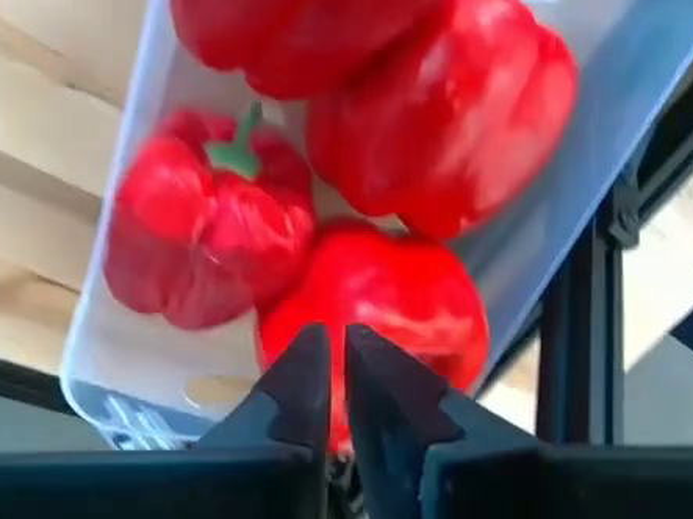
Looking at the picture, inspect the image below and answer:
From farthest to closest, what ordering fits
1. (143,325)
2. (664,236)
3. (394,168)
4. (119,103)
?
1. (664,236)
2. (143,325)
3. (119,103)
4. (394,168)

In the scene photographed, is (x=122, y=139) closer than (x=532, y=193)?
Yes

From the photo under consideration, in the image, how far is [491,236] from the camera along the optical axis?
9.73 inches

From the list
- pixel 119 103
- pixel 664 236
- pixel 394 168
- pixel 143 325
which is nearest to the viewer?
pixel 394 168

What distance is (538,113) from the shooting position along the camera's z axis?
0.152 meters

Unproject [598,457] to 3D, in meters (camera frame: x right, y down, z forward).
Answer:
(0.017, 0.014, 0.037)

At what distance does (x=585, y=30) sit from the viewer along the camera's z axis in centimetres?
22.0

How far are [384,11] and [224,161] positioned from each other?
0.059 metres

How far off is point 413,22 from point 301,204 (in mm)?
59

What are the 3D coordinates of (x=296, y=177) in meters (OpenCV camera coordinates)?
(-0.016, -0.026, 0.163)

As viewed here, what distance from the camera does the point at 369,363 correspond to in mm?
85

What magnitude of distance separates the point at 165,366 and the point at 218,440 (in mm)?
201

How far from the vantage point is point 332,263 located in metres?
0.158

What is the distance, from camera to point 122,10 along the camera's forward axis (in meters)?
0.166

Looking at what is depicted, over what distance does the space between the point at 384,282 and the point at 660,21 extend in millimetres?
163

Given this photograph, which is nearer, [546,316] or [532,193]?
[546,316]

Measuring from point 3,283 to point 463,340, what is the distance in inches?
7.25

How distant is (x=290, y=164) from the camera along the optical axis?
16.3 cm

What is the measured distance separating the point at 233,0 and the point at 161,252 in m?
0.068

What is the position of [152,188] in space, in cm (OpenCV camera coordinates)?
(-5.1, -1.9, 12.9)

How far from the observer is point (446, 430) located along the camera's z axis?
0.064 m

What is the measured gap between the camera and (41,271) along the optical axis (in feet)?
0.660

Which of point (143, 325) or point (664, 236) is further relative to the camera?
point (664, 236)
